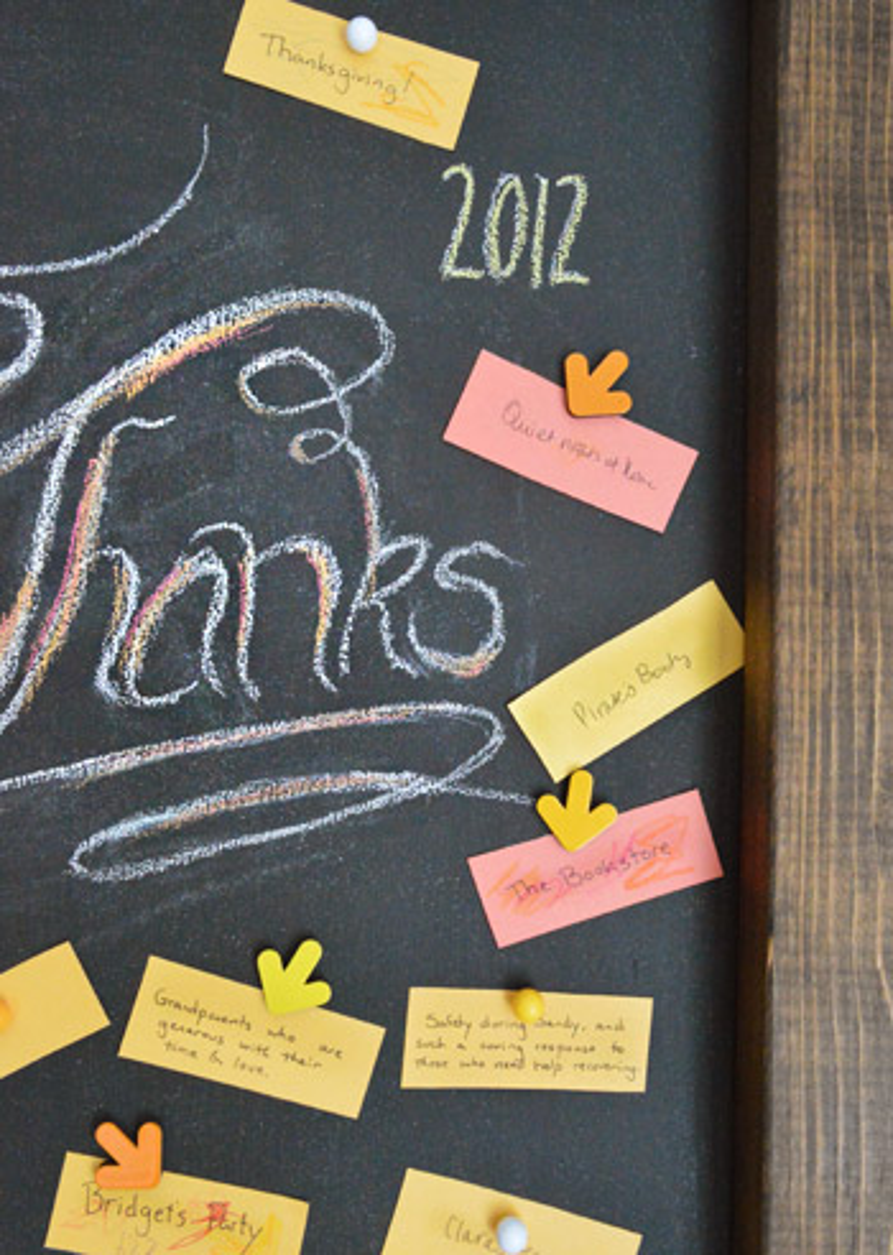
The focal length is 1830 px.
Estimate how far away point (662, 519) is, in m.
0.565
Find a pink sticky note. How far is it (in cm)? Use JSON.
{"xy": [567, 445], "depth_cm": 56.3}
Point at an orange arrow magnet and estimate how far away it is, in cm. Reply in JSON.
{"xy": [575, 814], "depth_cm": 56.2}
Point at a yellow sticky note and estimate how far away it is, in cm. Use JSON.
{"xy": [248, 1039], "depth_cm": 56.6}
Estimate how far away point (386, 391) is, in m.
0.559
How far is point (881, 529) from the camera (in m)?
0.551
